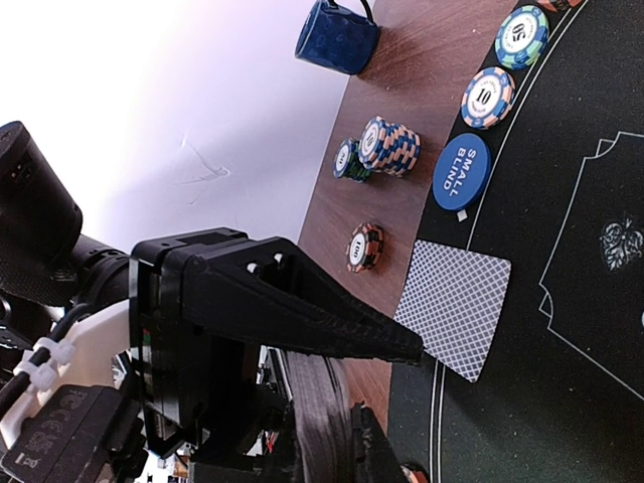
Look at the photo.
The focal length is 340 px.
1. gripper has to go right for the face-down playing card? Yes or no?
yes
2. In which direction and by how much should the end effector translate sideways to align with the blue disc @ (461, 173), in centimeters?
7.6 cm to the right
3. The blue disc @ (461, 173): how far above or below the gripper axis, as the wrist camera sees it, in centimeters?
4.7 cm up
4. Along the approach direction, how far is the blue disc @ (461, 173) past the fingertips, in centimeters?
roughly 12.5 cm
5. Measured only along the gripper's pointing direction, how far away from the fingertips is the face-down playing card, in centimeters?
roughly 8.8 cm
